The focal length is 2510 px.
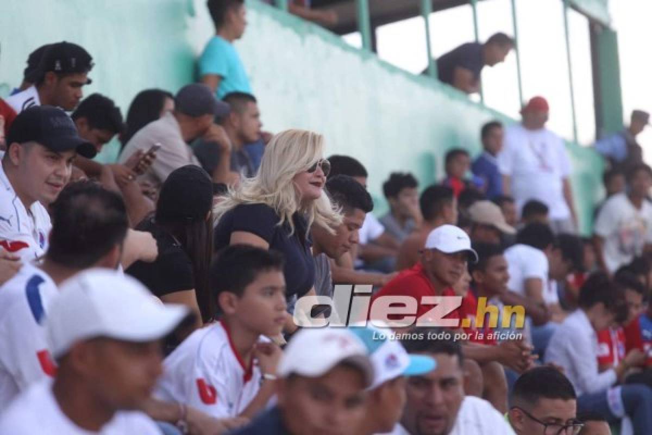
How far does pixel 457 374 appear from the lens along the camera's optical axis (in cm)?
976

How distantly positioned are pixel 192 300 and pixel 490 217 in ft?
33.0

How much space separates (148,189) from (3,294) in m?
6.52

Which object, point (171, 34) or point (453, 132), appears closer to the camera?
point (171, 34)

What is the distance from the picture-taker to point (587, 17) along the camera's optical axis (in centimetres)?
3691

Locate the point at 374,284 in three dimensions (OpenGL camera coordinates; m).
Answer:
(0.30, -0.42, -15.81)

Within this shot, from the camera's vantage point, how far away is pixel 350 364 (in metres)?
6.89

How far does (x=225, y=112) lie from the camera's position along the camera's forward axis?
16.7m

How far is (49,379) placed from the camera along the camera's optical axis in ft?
25.2

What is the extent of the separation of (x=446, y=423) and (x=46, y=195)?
6.76 feet

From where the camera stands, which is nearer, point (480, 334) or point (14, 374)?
point (14, 374)

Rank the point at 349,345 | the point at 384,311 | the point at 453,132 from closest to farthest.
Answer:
the point at 349,345 < the point at 384,311 < the point at 453,132

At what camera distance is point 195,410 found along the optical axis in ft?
28.8

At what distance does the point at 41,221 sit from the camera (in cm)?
1085

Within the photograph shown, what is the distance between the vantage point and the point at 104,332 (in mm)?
6078

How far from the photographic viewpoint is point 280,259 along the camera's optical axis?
9562mm

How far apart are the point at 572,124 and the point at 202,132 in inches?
762

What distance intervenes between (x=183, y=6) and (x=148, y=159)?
488cm

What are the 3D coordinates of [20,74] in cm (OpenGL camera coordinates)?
(-187, 88, -1540)

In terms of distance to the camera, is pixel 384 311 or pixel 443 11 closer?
pixel 384 311

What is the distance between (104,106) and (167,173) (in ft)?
2.91

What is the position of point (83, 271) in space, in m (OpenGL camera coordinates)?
(-0.79, -0.17, -8.12)

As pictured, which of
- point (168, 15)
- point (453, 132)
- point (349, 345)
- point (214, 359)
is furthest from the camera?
point (453, 132)
